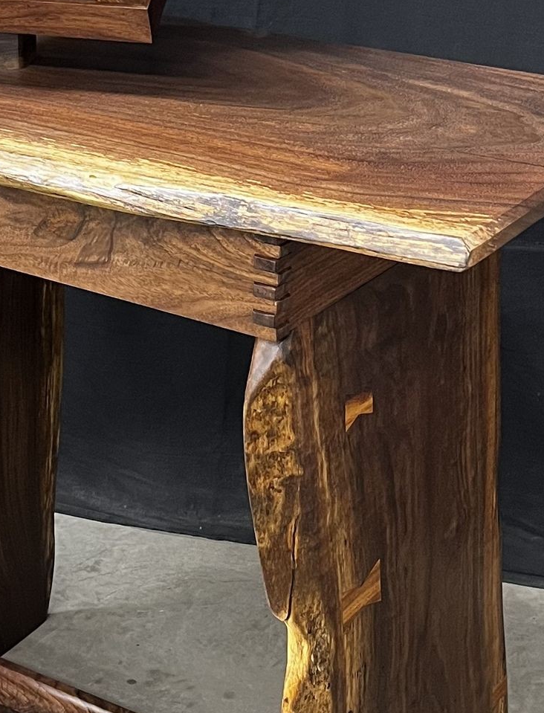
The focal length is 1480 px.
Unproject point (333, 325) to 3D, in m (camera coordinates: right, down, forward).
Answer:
(0.06, -0.03, 1.51)

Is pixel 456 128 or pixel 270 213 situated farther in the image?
pixel 456 128

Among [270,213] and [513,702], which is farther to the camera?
[513,702]

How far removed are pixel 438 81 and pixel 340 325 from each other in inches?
15.3

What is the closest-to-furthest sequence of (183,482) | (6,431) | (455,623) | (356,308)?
(356,308) < (455,623) < (6,431) < (183,482)

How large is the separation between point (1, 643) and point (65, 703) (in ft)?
1.05

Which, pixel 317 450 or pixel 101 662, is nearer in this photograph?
pixel 317 450

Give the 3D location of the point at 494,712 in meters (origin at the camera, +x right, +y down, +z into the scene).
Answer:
(0.30, 0.48, 2.06)

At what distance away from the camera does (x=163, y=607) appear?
2542mm

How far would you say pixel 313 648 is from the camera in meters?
1.57

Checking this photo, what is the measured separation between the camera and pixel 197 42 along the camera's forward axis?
1887 millimetres

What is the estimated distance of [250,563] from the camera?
269 centimetres

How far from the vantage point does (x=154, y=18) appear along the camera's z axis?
63.3 inches

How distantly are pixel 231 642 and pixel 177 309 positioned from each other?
3.60ft

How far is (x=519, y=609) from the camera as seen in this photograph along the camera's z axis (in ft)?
8.53

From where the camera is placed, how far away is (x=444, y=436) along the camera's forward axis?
5.88 ft

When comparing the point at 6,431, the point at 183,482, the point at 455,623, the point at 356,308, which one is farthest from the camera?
the point at 183,482

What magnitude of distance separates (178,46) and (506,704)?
3.39ft

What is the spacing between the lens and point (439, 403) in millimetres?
1768

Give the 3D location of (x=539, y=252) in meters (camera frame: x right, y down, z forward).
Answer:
(0.43, -0.17, 2.42)

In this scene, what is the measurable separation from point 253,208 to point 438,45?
1.09 meters

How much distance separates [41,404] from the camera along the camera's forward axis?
230 centimetres

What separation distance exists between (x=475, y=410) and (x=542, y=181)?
0.52 meters
